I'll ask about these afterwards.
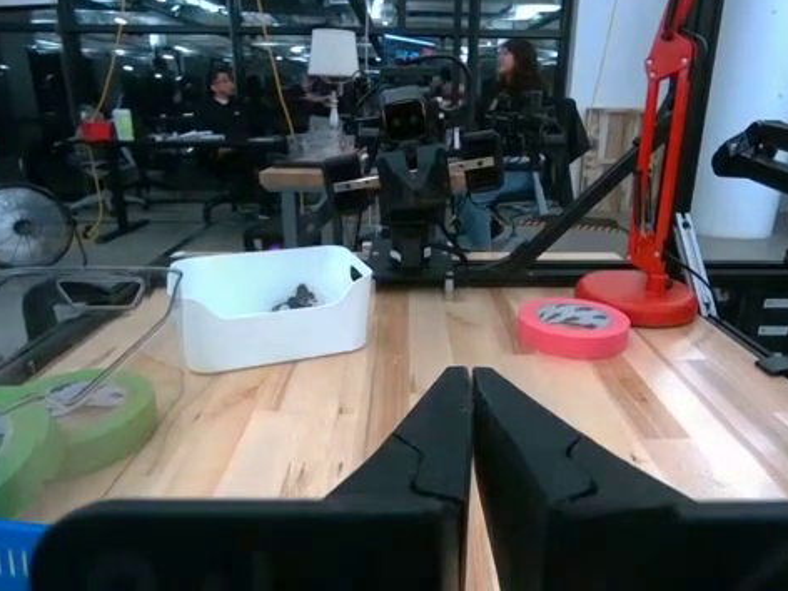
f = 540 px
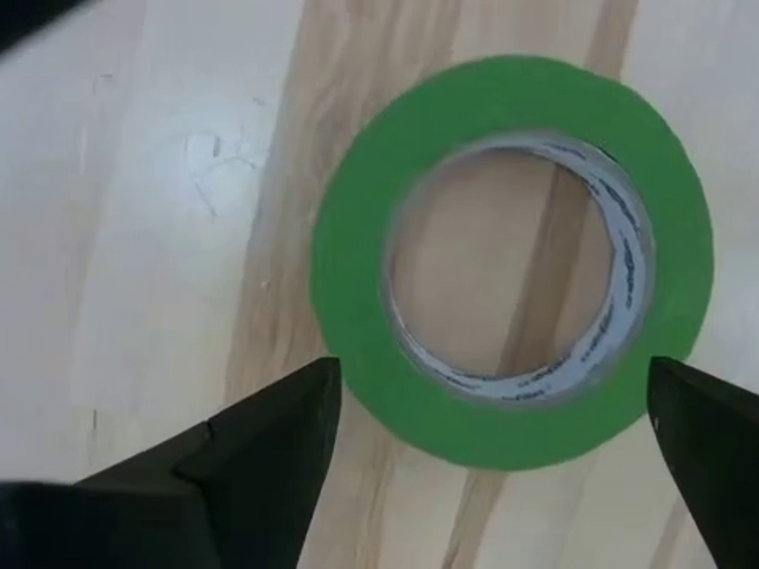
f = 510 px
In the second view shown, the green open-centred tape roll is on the right.
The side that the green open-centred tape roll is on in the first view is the left.
